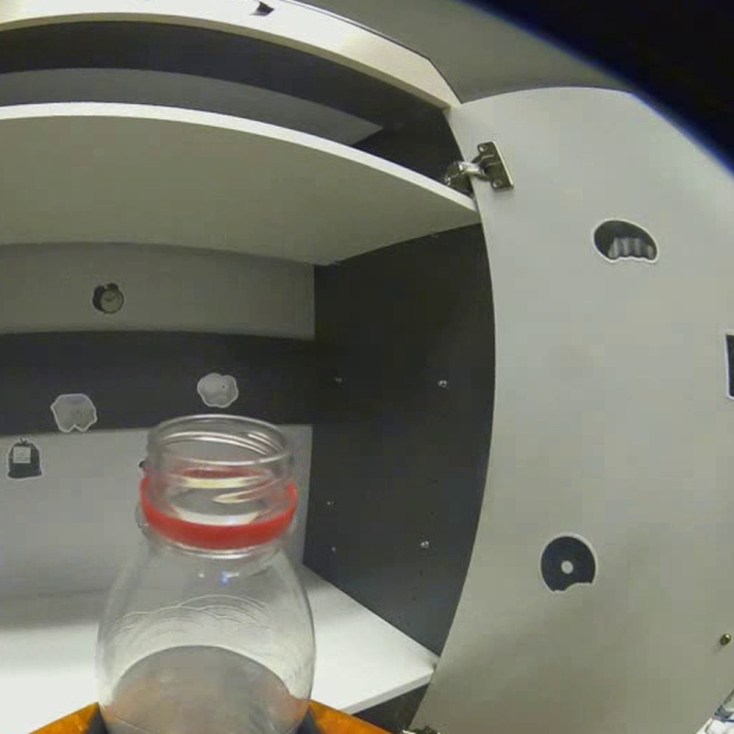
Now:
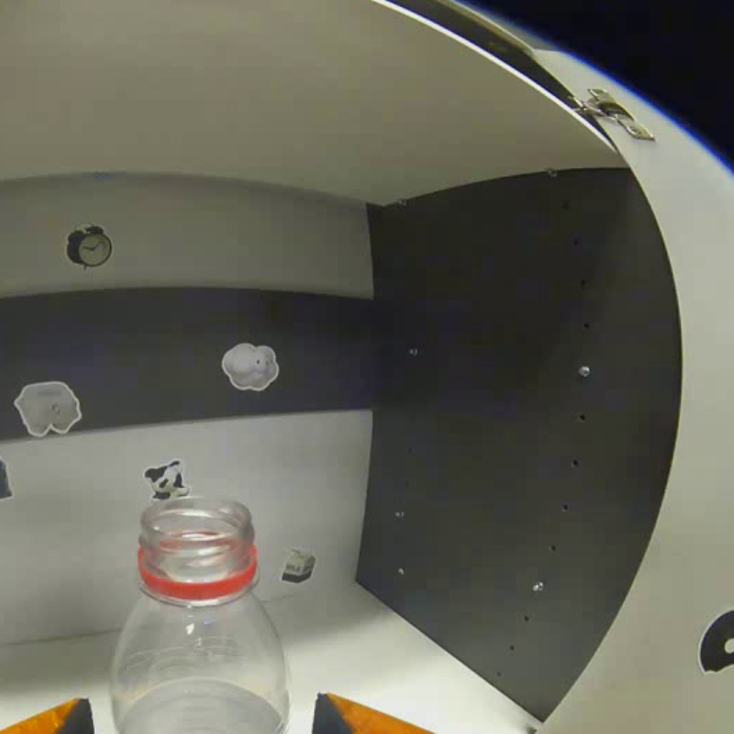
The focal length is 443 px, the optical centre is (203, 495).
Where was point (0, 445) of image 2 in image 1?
[36, 437]
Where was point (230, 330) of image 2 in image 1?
[205, 362]
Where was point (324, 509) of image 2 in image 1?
hidden
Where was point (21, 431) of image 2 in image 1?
[53, 428]
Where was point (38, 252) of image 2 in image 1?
[71, 300]
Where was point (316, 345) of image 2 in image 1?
[269, 376]
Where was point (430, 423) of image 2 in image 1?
[352, 432]
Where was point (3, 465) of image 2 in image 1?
[38, 451]
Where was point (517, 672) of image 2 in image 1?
[420, 618]
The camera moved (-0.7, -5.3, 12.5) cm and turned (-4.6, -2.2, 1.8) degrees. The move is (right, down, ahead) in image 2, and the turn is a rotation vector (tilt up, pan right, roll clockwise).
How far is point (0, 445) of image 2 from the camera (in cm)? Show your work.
In image 1: (36, 437)
Lens distortion: too large to triangulate
Depth ≈ 29.4 cm
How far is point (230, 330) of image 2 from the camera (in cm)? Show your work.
In image 1: (205, 362)
Lens distortion: too large to triangulate
Depth ≈ 32.2 cm
